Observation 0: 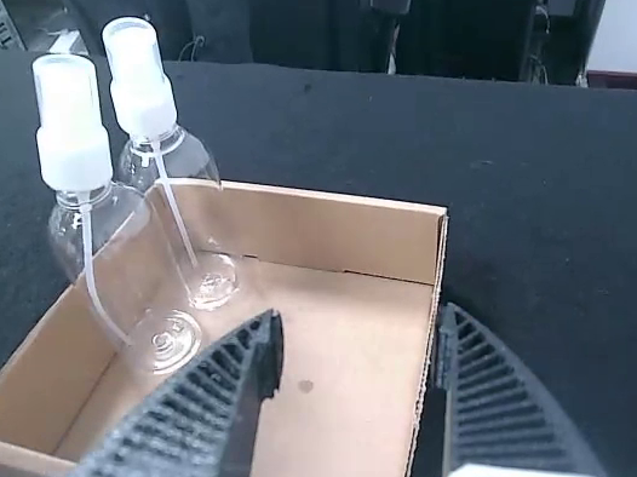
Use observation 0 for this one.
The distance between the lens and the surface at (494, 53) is 65.3 inches.
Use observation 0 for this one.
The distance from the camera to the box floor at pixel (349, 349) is 9.9 inches.
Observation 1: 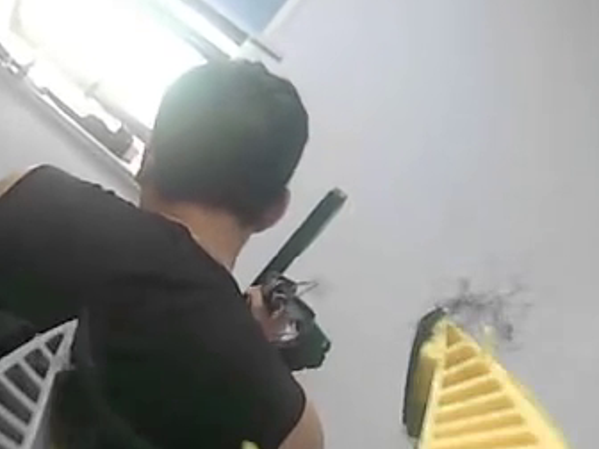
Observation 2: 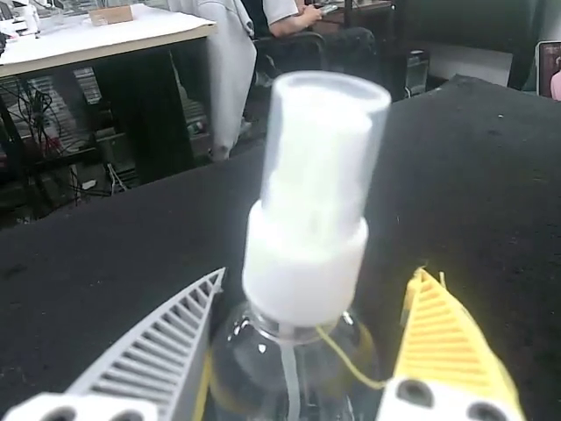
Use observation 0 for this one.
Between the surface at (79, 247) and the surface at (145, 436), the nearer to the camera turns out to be the surface at (145, 436).
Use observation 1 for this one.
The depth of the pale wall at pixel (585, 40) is 65.7 inches.
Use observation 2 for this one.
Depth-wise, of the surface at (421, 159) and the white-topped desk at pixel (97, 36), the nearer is the surface at (421, 159).
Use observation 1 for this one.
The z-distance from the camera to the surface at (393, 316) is 65.7 inches.
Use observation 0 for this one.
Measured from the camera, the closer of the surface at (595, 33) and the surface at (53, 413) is the surface at (53, 413).
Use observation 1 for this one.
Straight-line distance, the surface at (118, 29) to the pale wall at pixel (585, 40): 36.5 inches.
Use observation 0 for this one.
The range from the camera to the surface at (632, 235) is 11.1 inches.
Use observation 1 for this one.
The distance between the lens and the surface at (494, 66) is 65.8 inches.
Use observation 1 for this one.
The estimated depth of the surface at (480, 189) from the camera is 65.6 inches.
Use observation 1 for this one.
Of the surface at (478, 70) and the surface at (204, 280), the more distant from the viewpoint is the surface at (478, 70).
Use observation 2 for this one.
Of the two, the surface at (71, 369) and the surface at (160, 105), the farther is the surface at (160, 105).
